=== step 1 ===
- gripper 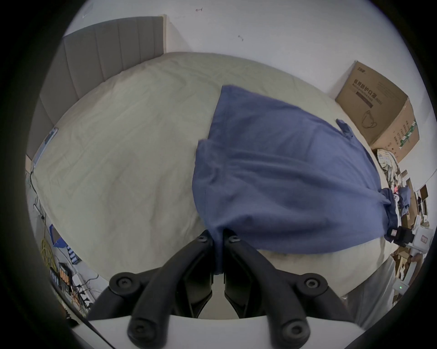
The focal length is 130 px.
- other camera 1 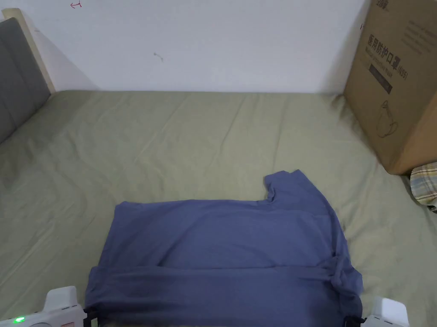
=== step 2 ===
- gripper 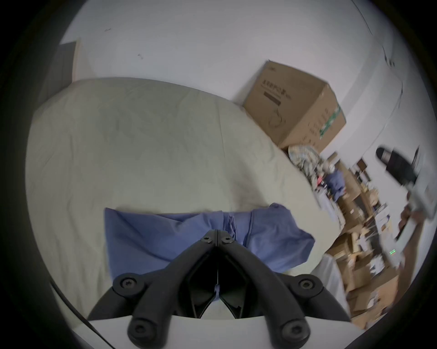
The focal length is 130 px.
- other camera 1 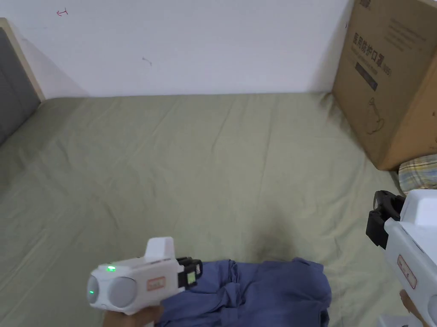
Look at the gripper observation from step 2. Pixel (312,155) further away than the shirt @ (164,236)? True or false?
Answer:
True
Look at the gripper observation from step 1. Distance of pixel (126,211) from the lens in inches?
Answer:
4.5
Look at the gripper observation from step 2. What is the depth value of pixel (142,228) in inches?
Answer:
6.6
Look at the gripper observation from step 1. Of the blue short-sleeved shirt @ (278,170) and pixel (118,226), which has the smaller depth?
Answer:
pixel (118,226)
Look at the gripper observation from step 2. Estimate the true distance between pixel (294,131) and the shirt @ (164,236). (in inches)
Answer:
30.3
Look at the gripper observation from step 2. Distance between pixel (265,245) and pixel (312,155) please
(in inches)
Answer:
29.9
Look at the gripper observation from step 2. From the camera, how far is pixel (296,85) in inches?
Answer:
22.4
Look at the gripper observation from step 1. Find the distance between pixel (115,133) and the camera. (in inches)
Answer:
6.7
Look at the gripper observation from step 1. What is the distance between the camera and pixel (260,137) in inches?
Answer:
7.9
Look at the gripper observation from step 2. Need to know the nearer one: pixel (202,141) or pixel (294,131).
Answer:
pixel (202,141)
